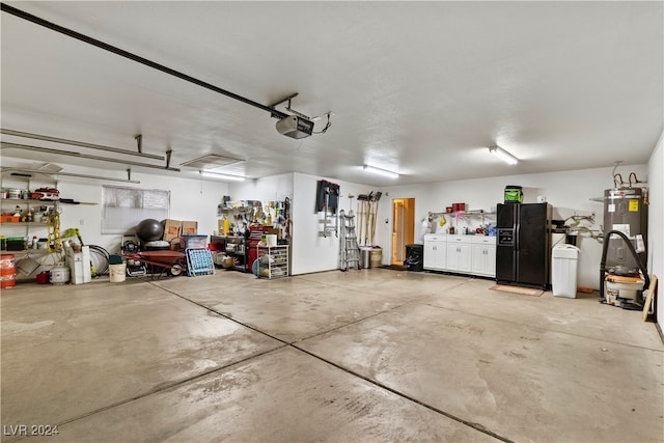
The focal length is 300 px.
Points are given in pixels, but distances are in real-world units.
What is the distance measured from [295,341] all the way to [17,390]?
229 cm

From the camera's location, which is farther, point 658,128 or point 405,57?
point 658,128

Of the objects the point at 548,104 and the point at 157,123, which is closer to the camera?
the point at 548,104

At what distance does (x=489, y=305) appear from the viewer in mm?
5094

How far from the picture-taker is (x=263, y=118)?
12.8ft

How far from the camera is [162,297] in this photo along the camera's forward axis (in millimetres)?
5348

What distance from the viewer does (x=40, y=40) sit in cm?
227

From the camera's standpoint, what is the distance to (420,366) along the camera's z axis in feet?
9.29

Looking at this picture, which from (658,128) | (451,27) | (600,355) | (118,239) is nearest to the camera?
(451,27)

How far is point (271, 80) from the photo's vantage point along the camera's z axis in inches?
112

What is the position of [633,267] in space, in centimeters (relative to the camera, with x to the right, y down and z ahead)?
(532, 81, 529)

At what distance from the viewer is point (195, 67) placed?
2.66 meters

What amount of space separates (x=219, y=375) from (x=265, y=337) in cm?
88

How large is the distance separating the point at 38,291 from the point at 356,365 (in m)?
6.50

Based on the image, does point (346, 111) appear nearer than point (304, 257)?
Yes

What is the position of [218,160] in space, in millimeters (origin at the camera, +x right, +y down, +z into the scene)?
(-2412, -1300, 6355)

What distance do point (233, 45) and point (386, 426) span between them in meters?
2.96

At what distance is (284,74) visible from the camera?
2729 millimetres

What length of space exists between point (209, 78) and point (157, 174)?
22.1ft

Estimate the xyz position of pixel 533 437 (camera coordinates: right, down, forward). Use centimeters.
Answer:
(129, 137, 191)

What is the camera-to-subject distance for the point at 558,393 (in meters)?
2.41

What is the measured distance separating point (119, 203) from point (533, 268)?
406 inches

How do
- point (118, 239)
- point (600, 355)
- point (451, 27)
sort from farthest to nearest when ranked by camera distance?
point (118, 239) → point (600, 355) → point (451, 27)
